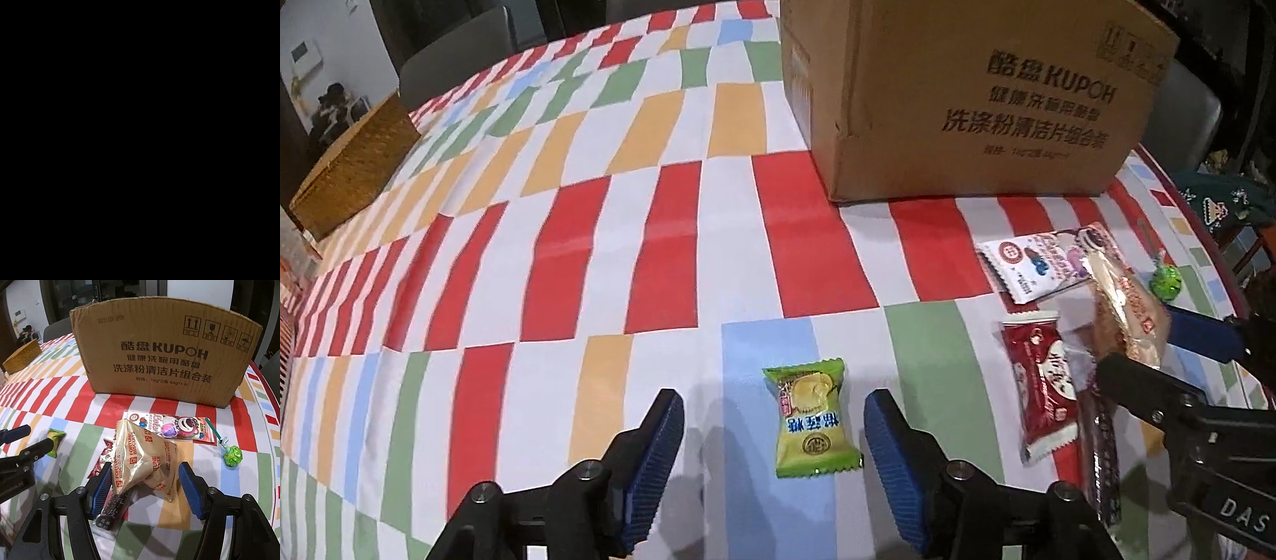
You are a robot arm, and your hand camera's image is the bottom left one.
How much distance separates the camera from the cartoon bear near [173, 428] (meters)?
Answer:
0.164 meters
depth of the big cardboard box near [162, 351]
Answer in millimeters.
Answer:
139 millimeters
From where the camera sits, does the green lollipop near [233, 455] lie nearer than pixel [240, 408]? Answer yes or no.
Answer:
yes
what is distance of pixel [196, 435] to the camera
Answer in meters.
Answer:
0.158 meters
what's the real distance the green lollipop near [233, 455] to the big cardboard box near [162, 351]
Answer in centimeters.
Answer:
14.9 centimeters
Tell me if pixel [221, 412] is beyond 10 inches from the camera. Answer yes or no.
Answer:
no
